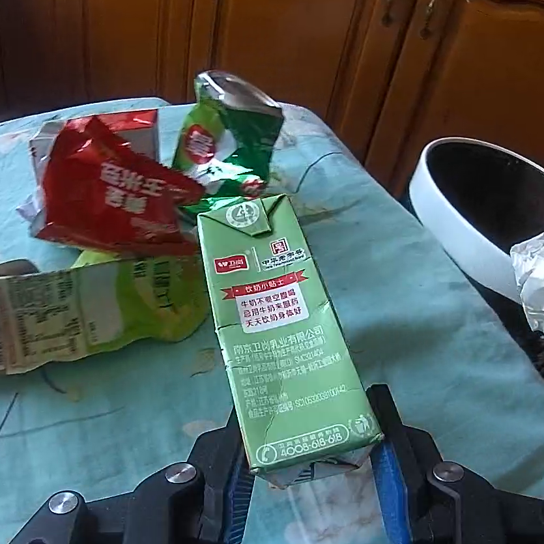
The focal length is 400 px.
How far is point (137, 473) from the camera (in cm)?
14.2
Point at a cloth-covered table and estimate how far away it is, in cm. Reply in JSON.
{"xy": [47, 435], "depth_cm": 14.1}
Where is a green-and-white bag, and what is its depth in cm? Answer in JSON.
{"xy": [80, 311], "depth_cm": 16.6}
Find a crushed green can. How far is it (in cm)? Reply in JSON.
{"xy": [230, 142], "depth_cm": 21.2}
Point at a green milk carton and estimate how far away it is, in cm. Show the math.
Location: (281, 331)
Opposite edges: (222, 353), (334, 311)
Apparent span = √((334 - 222)² + (353 - 311)²) = 120 px
Actual span ≈ 3.1 cm
Depth = focal length × actual span / apparent span = 400 × 3.1 / 120 = 10.3 cm
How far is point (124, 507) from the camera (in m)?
0.07
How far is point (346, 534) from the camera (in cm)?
13.6
